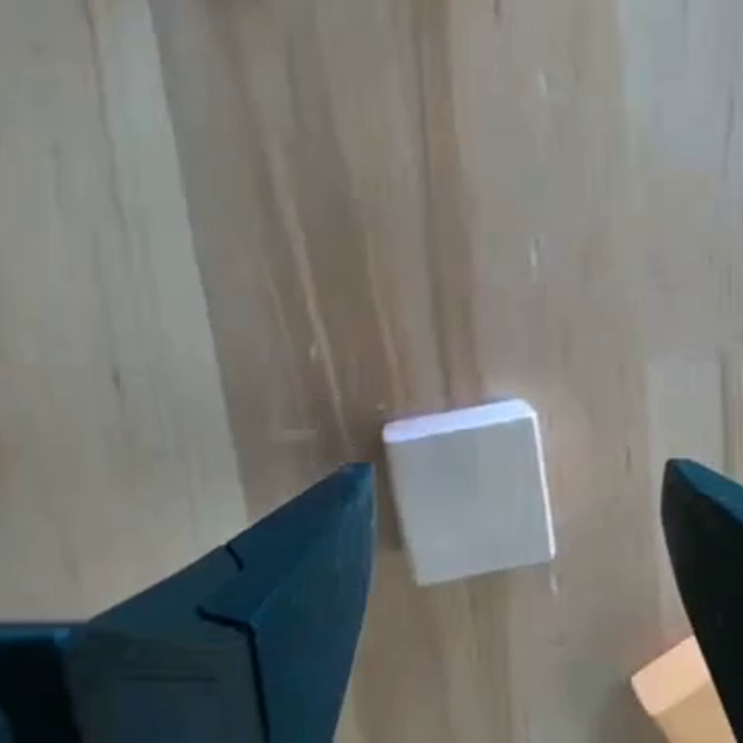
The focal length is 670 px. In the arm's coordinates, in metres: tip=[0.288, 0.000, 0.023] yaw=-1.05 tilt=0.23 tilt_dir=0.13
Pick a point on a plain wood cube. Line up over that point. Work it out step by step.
Plain wood cube: pixel (461, 453)
Spot straight below the gripper: (499, 438)
Offset right in the image ≈ -0.008 m
Offset up in the image ≈ -0.002 m
Image right, in the arm's axes = (cos(yaw), sin(yaw)) = (cos(-1.05), sin(-1.05)) = (0.498, -0.867)
Image up, in the arm's axes = (-sin(yaw), cos(yaw)) = (0.867, 0.498)
Move = offset right · image right + offset up · image up = -0.008 · (0.498, -0.867) + (-0.002) · (0.867, 0.498) = (-0.006, 0.006) m
Target = tip + move = (0.288, 0.000) + (-0.006, 0.006) = (0.282, 0.006) m
Distance to move = √((-0.006)² + 0.006²) = 0.008 m
Already lined up (within 0.02 m)? 0.008 < 0.02, so yes
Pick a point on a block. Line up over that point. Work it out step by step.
Block: pixel (671, 684)
Spot straight below the gripper: (499, 438)
Offset right in the image ≈ 0.040 m
Offset up in the image ≈ -0.057 m
Image right, in the arm's axes = (cos(yaw), sin(yaw)) = (cos(-1.05), sin(-1.05)) = (0.498, -0.867)
Image up, in the arm's axes = (-sin(yaw), cos(yaw)) = (0.867, 0.498)
Move = offset right · image right + offset up · image up = 0.040 · (0.498, -0.867) + (-0.057) · (0.867, 0.498) = (-0.029, -0.063) m
Target = tip + move = (0.288, 0.000) + (-0.029, -0.063) = (0.259, -0.063) m
Distance to move = √((-0.029)² + (-0.063)²) = 0.069 m
Already lined up (within 0.02 m)? 0.069 ≥ 0.02, so no
